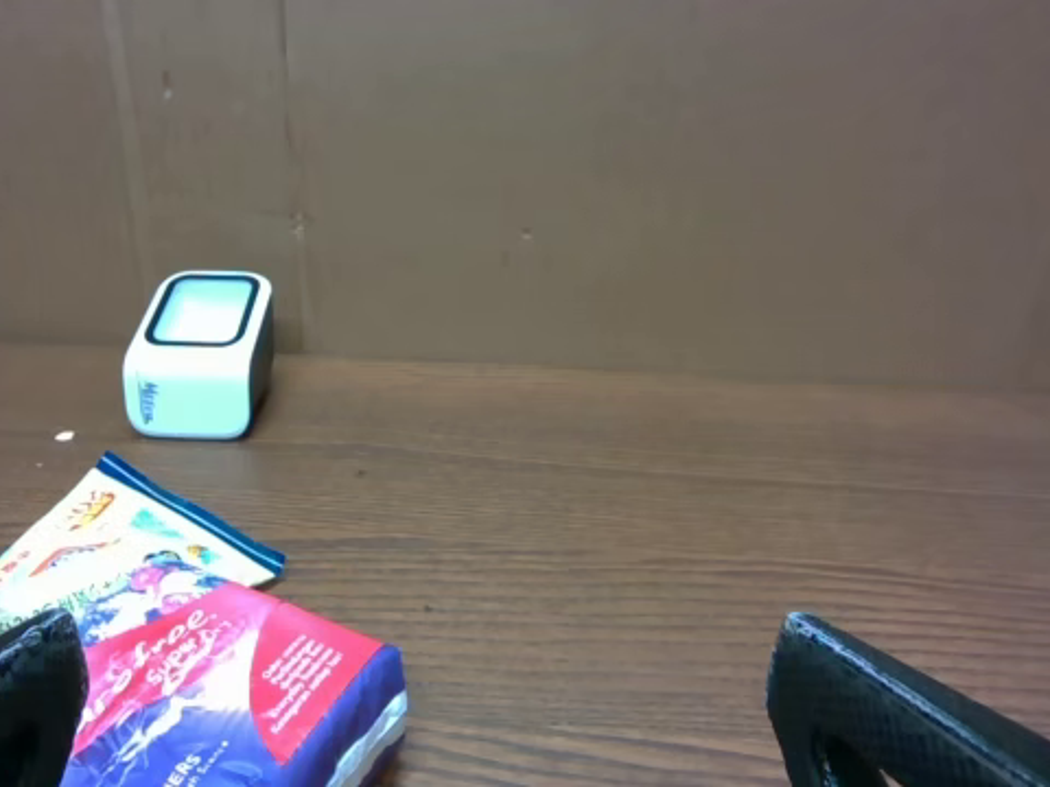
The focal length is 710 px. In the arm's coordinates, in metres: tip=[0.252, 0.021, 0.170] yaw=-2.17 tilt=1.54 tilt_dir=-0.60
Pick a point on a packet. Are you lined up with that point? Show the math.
Packet: at (119, 521)
Where the gripper would land if it went straight down: below the image
Error right in the image ~ -0.151 m
Error up in the image ~ 0.219 m
Image right, in the arm's axes = (cos(yaw), sin(yaw)) = (cos(-2.17), sin(-2.17)) = (-0.564, -0.826)
Image up, in the arm's axes = (-sin(yaw), cos(yaw)) = (0.826, -0.564)
Move = error right * image right + error up * image up = -0.151 * (-0.564, -0.826) + 0.219 * (0.826, -0.564) = (0.266, 0.001) m
Target = tip + move = (0.252, 0.021) + (0.266, 0.001) = (0.518, 0.022) m
Distance to move = sqrt(0.266**2 + 0.001**2) = 0.266 m
Lined up (within 0.02 m)? 0.266 >= 0.02, so no
